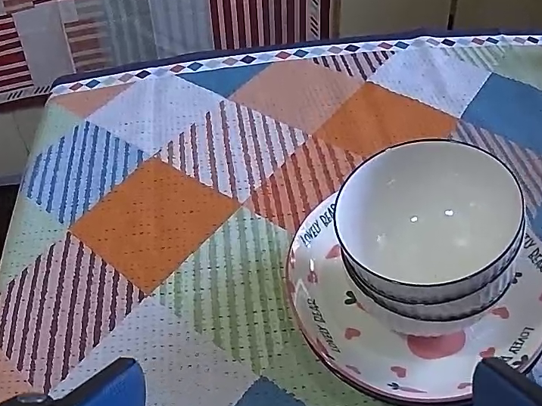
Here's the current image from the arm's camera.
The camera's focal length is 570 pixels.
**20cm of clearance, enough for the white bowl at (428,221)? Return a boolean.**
true

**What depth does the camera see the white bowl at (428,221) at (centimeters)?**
33.3

